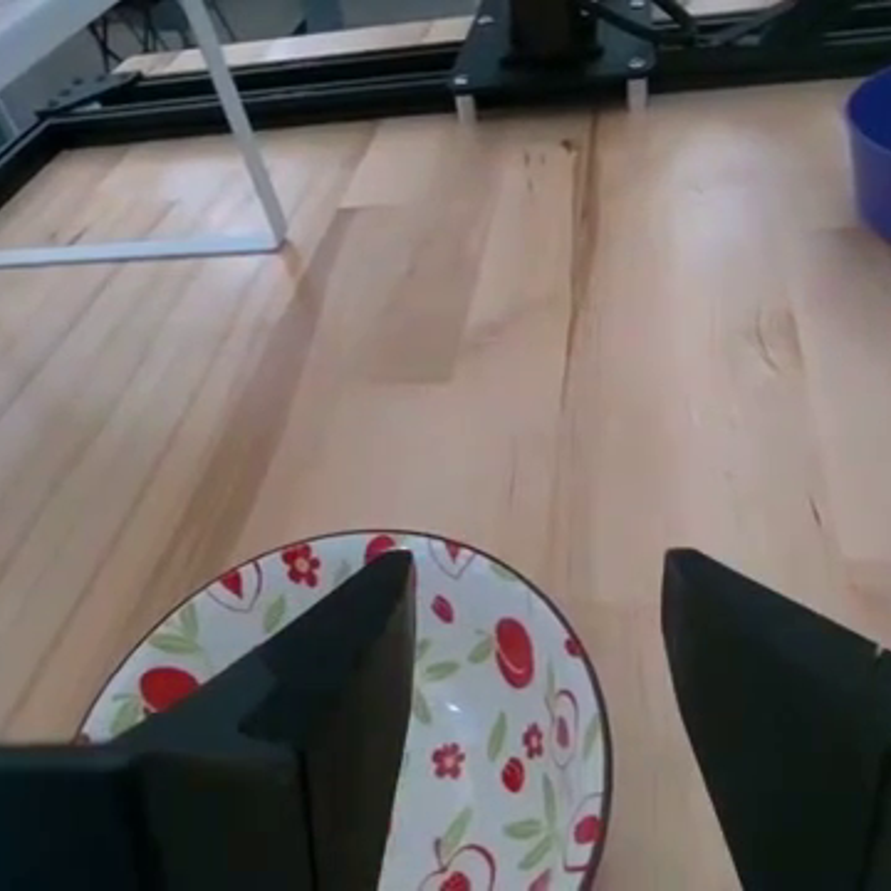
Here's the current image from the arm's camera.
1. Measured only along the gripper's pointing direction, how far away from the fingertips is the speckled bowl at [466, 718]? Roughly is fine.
8 cm.
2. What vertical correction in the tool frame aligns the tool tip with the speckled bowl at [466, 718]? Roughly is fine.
Just 8 cm down.
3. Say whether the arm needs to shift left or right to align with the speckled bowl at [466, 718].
Hmm, left.
